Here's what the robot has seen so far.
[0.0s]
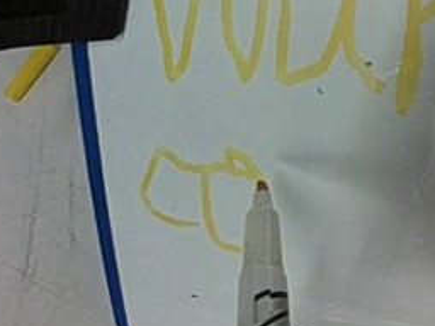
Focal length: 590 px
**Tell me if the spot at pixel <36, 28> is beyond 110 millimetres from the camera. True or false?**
True.

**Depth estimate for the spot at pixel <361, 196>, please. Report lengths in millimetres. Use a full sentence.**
Relative to the camera, the spot at pixel <361, 196> sits at a depth of 155 millimetres.

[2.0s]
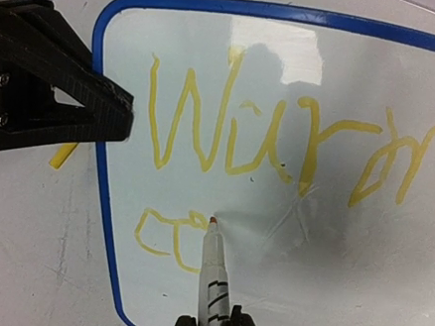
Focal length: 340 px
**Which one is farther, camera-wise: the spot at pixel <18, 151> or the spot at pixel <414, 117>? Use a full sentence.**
Of the spot at pixel <18, 151> and the spot at pixel <414, 117>, the more distant from the viewpoint is the spot at pixel <18, 151>.

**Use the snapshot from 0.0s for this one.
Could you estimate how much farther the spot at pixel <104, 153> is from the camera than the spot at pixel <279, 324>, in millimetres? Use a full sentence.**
Relative to the camera, the spot at pixel <104, 153> is deeper than the spot at pixel <279, 324> by 94 millimetres.

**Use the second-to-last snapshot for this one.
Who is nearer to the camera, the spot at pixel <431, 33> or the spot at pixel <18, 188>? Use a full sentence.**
Between the spot at pixel <18, 188> and the spot at pixel <431, 33>, the nearer to the camera turns out to be the spot at pixel <431, 33>.

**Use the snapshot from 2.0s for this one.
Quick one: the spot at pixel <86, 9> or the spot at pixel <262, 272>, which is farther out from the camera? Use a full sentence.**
Of the pair the spot at pixel <262, 272> and the spot at pixel <86, 9>, the one farther out is the spot at pixel <86, 9>.

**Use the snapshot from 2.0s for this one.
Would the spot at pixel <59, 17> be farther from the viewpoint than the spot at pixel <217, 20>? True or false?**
True.

